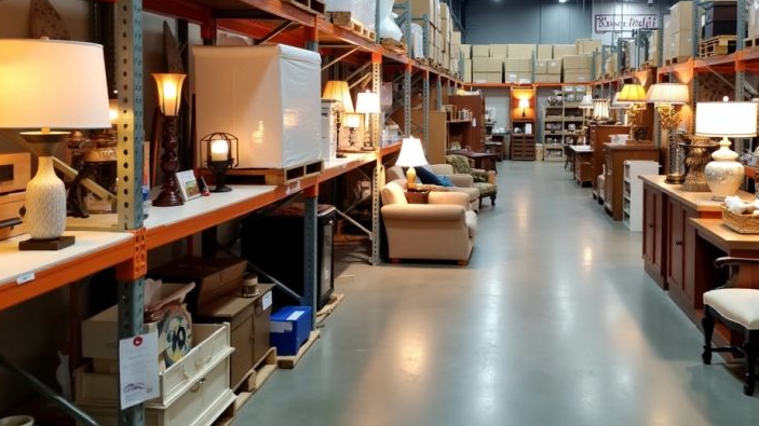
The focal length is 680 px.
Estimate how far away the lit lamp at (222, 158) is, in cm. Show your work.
Opposite edges: (218, 131), (228, 191)
True size ≈ 32.6 cm
Apparent size = sqrt((228 - 218)^2 + (191 - 131)^2) = 61 px
Distance = focal length * true size / apparent size = 680 * 32.6 / 61 = 363.4 cm
